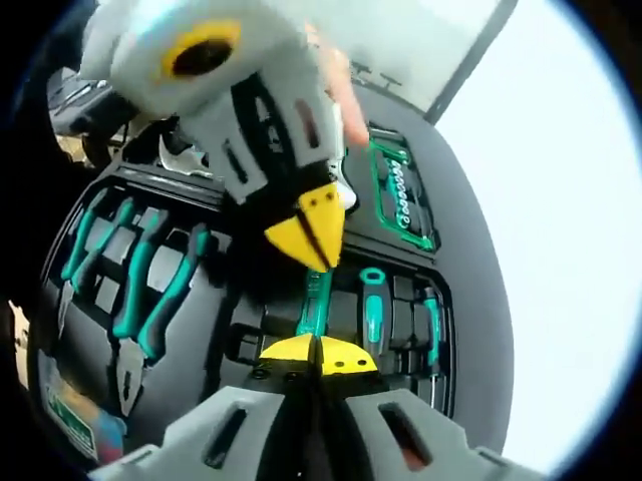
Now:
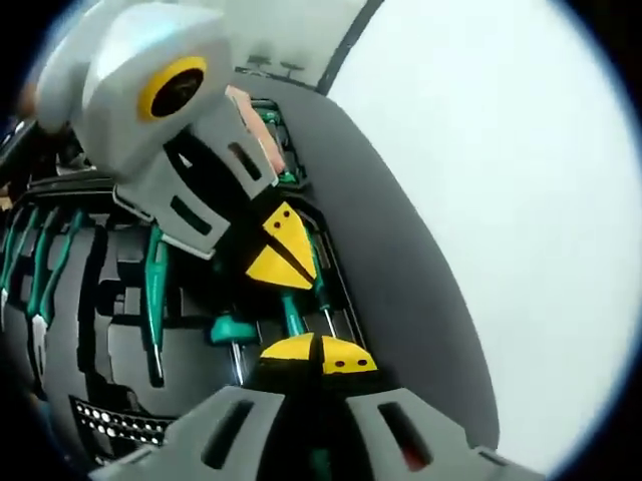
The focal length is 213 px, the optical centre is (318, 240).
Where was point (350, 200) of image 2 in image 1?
[462, 268]
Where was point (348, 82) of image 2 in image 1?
[458, 119]
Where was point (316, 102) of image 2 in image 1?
[429, 135]
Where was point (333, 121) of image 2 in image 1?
[446, 163]
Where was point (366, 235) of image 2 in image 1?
[468, 307]
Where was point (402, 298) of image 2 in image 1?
[477, 368]
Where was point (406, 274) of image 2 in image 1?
[485, 346]
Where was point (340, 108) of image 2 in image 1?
[448, 145]
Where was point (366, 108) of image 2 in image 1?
[475, 154]
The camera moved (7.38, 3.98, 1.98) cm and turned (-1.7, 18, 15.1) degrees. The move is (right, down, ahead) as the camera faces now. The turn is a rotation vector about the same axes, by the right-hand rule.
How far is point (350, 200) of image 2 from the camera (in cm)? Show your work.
Match in image 1: (462, 268)
Lens distortion: too large to triangulate
Estimated depth ≈ 27.1 cm
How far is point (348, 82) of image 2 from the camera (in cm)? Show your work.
Match in image 1: (458, 119)
Lens distortion: too large to triangulate
Estimated depth ≈ 63.0 cm
